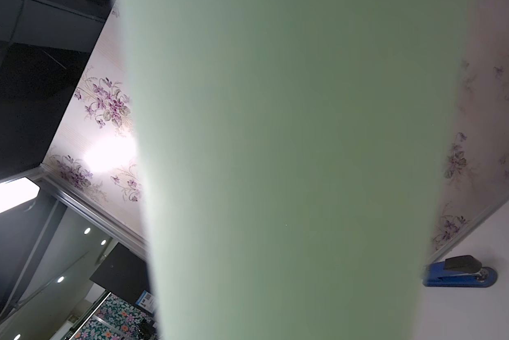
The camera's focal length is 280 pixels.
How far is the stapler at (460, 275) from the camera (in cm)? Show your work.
Actual size ≈ 6.6 cm
Edges: (460, 287), (461, 256)
Apparent size = √((461 − 460)² + (287 − 256)²) = 31 px
Depth = focal length × actual size / apparent size = 280 × 6.6 / 31 = 59.6 cm
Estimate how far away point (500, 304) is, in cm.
50.4
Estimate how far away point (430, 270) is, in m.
0.628
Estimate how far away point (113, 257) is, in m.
0.885
